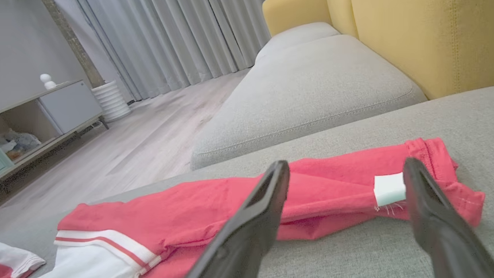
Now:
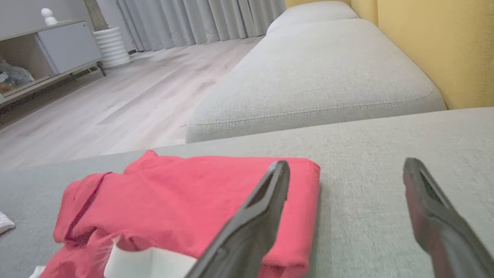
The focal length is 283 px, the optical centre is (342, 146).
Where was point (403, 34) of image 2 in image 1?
[380, 41]
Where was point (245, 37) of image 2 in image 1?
[237, 70]
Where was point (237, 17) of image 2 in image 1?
[226, 53]
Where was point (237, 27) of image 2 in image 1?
[227, 62]
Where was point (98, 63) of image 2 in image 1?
[100, 118]
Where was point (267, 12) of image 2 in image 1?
[253, 45]
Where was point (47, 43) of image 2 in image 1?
[50, 107]
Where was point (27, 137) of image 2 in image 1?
[41, 198]
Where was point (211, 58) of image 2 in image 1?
[207, 95]
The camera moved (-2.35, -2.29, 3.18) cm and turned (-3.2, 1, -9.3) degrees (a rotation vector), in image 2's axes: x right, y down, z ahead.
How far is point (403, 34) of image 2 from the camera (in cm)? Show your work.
Same point in image 1: (380, 41)
Lens distortion: small
With the camera's turn undone = (380, 41) rotated by (3.2, -1, 9.3) degrees = (394, 30)
Shift in x = 394 - 403 = -9 px, too small to triangulate
Depth by eye: about 94.5 cm
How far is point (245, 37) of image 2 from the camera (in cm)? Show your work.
Same point in image 1: (237, 70)
Lens distortion: small
With the camera's turn undone = (237, 70) rotated by (3.2, -1, 9.3) degrees = (245, 35)
Shift in y = 35 - 37 = -2 px, too small to triangulate
Depth by eye: about 337.9 cm
